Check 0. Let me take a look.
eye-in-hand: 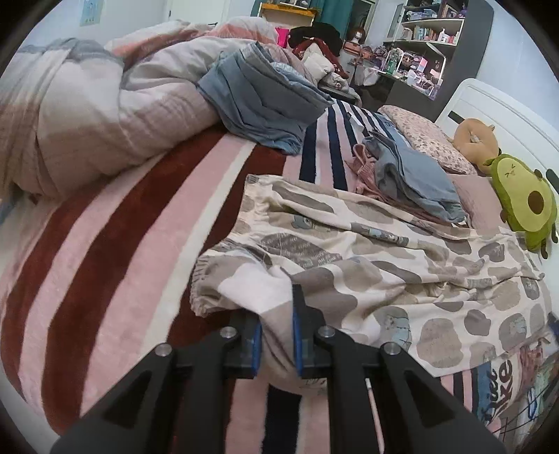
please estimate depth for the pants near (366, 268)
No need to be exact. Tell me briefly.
0.22 m, roughly.

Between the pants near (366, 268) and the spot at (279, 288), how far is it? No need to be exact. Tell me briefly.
Best guess: 0.14 m.

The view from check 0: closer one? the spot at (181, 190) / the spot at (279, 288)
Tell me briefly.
The spot at (279, 288) is closer.

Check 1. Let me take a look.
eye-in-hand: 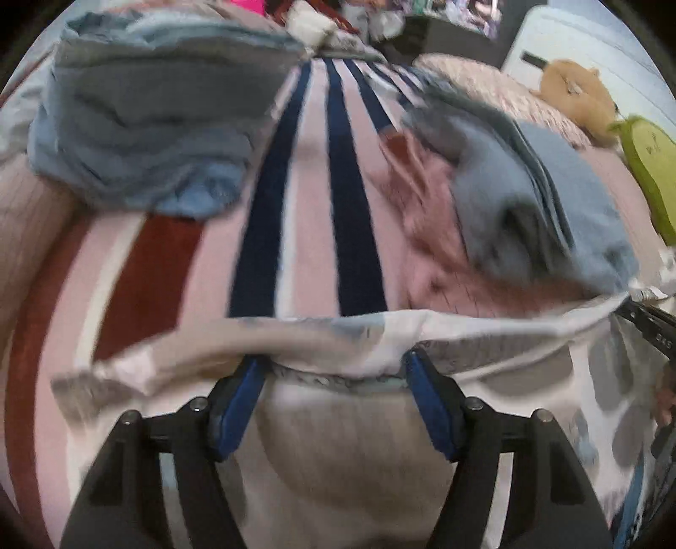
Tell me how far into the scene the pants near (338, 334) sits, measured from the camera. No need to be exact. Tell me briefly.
Close to 0.12 m.

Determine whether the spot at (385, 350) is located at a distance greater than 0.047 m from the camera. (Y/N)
Y

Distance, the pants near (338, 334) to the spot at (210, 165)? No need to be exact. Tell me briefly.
Looks like 0.18 m.

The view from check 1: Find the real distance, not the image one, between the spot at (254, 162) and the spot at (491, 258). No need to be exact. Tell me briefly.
I get 0.23 m.

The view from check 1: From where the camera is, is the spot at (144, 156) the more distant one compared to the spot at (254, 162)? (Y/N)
N

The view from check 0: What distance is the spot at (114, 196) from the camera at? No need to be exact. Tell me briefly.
I'd say 0.25 m.

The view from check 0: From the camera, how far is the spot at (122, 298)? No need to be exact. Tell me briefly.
Maybe 0.17 m.

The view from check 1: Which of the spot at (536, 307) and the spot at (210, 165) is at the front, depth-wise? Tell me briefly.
Looks like the spot at (536, 307).

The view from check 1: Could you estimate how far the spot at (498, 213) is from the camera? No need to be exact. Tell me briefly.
I'd estimate 0.11 m.

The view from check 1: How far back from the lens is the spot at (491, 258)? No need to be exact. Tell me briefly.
Roughly 0.13 m.

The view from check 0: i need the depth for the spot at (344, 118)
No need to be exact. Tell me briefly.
0.76 m, roughly.

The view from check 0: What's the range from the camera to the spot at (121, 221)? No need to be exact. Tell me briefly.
0.23 m from the camera.

